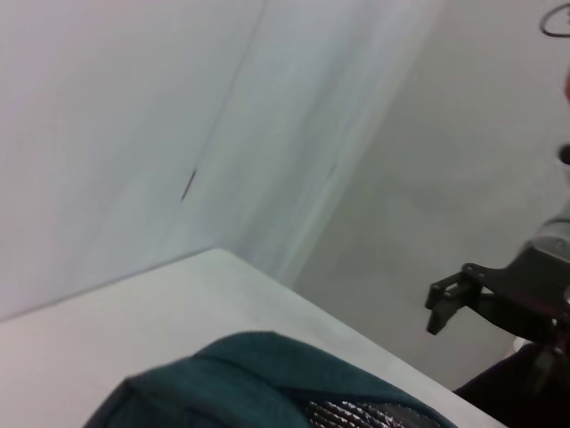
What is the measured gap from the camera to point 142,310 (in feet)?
1.962

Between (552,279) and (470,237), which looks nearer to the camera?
(552,279)

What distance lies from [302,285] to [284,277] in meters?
0.207

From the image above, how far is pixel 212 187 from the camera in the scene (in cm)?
71.4

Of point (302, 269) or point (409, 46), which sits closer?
point (409, 46)

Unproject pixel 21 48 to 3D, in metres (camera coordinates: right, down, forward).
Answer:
(-0.159, -0.104, 0.338)

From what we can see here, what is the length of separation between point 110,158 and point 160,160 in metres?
0.082

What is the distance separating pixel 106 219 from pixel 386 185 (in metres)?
1.167

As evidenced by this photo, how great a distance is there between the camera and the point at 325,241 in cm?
166.9

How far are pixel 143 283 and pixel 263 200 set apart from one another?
13.27 inches

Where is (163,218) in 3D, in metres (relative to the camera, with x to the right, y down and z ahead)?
(-0.137, 0.003, 0.641)

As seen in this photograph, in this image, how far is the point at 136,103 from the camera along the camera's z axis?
470 millimetres

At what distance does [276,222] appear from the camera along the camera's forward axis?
110.6 cm

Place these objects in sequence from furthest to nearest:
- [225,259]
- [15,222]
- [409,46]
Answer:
[409,46]
[225,259]
[15,222]

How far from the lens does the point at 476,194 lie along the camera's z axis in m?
1.525

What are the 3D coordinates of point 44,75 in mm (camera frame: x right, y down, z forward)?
(-156, -94, 365)

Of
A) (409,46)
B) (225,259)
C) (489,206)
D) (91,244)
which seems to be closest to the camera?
(91,244)

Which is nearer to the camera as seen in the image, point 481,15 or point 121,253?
point 121,253

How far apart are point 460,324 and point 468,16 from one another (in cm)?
86.0

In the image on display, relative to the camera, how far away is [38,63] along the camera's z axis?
356mm

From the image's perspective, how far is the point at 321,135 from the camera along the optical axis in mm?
1043

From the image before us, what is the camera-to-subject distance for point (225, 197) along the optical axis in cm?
77.8

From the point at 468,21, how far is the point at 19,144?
1367 mm
